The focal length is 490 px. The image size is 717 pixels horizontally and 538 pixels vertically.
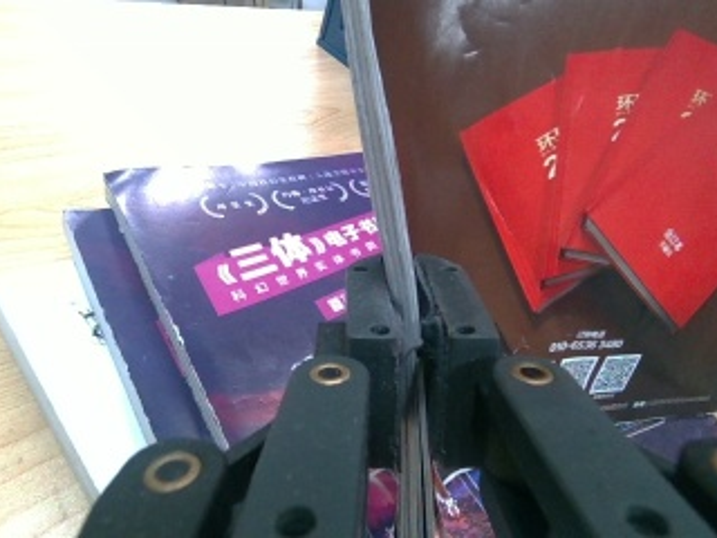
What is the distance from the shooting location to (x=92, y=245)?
0.570 feet

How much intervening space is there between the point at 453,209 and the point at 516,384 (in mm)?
61

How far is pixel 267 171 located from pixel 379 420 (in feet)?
0.57

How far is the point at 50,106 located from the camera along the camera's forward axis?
27.1cm

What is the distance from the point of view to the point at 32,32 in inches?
12.64

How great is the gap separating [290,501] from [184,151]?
0.873ft

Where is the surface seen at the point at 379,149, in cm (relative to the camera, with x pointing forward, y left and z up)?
(9.1, -0.4, 2.2)

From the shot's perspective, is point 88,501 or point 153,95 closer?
point 88,501

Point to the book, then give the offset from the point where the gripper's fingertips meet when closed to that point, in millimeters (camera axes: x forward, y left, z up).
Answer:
[659,169], offset (29, -80, 37)

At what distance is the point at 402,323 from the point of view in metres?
0.09

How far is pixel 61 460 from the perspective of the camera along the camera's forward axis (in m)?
0.15

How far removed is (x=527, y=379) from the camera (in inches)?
2.83

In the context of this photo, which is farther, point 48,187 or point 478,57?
point 48,187

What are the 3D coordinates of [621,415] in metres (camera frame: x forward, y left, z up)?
(0.189, -0.102, -0.057)

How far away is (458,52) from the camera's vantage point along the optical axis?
0.10m

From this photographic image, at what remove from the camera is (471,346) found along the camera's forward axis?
79mm

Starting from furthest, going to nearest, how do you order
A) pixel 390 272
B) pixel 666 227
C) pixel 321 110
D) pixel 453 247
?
pixel 321 110
pixel 666 227
pixel 453 247
pixel 390 272

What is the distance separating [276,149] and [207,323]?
0.585 ft
